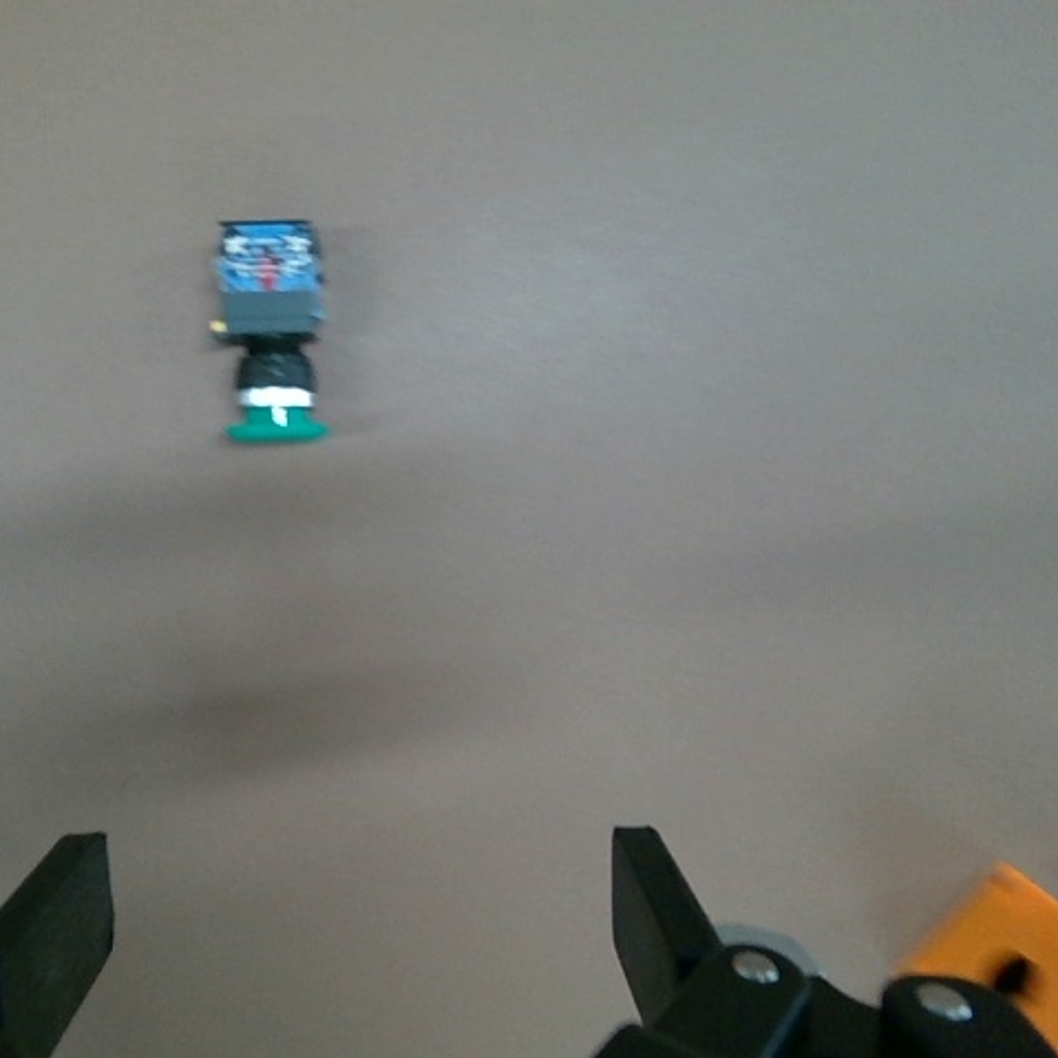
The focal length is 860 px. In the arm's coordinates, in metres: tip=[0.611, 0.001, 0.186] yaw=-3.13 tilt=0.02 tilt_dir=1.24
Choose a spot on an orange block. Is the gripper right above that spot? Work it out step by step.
Orange block: at (1010, 939)
Spot straight below the gripper: (390, 621)
Error right in the picture ≈ 0.250 m
Error up in the picture ≈ -0.131 m
Picture right, in the arm's axes = (cos(yaw), sin(yaw)) = (cos(-3.13), sin(-3.13)) = (-1.000, -0.012)
Picture up, in the arm's axes = (-sin(yaw), cos(yaw)) = (0.012, -1.000)
Move = error right * picture right + error up * picture up = 0.250 * (-1.000, -0.012) + (-0.131) * (0.012, -1.000) = (-0.252, 0.128) m
New position = tip + move = (0.611, 0.001) + (-0.252, 0.128) = (0.359, 0.129) m
Distance to move = sqrt((-0.252)^2 + 0.128^2) = 0.283 m
Lined up (within 0.02 m)? 0.283 >= 0.02, so no
